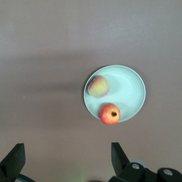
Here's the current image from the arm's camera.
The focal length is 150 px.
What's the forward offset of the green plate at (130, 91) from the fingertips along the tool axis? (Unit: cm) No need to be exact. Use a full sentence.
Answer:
In the gripper's forward direction, the gap from the tips to the green plate at (130, 91) measures 38 centimeters.
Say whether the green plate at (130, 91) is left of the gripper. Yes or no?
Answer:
No
